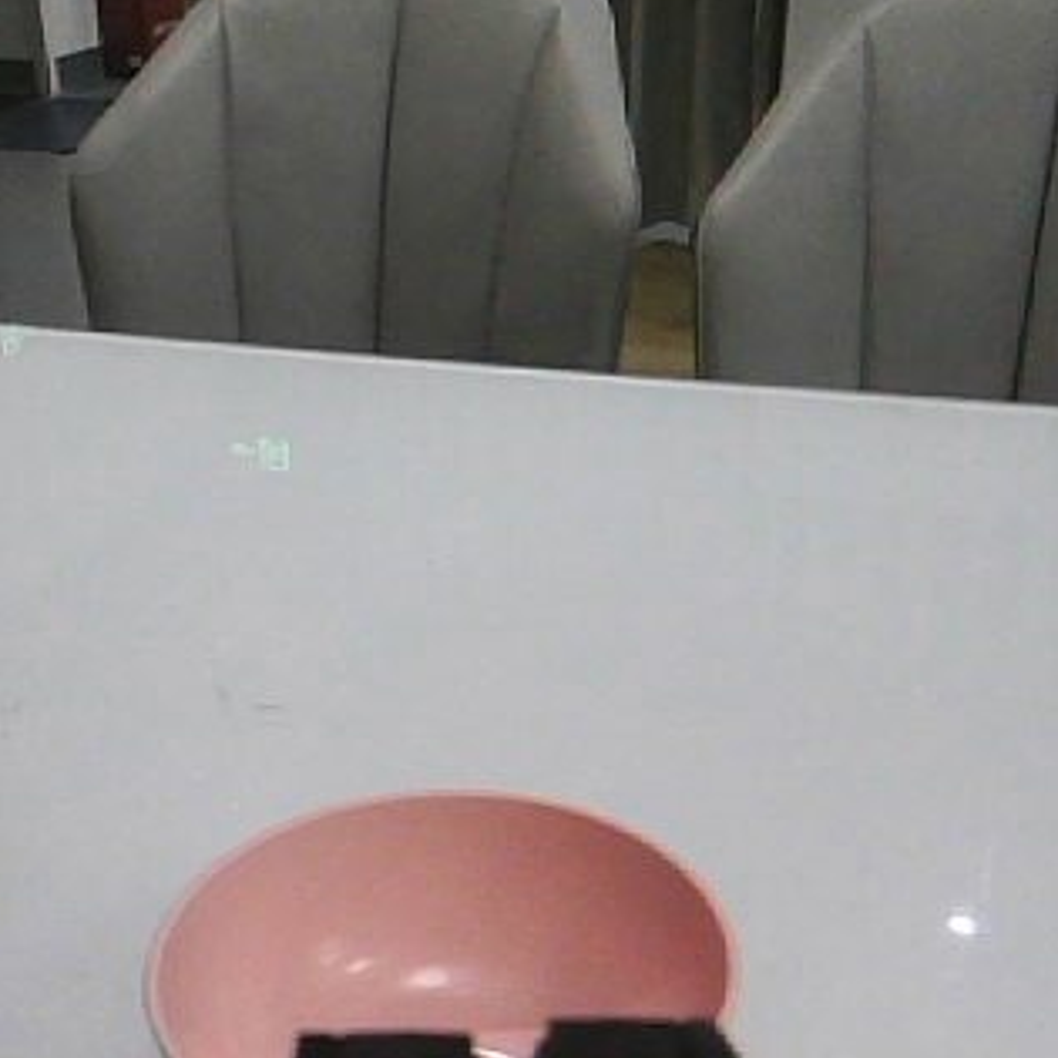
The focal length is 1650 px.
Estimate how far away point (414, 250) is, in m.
1.42
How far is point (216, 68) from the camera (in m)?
1.39
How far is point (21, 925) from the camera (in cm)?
48.6
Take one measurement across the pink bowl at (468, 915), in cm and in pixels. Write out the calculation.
Actual size: about 13.6 cm
Opposite edges: (145, 987), (732, 950)
Size in pixels = sqrt((732 - 145)^2 + (987 - 950)^2) = 588 px
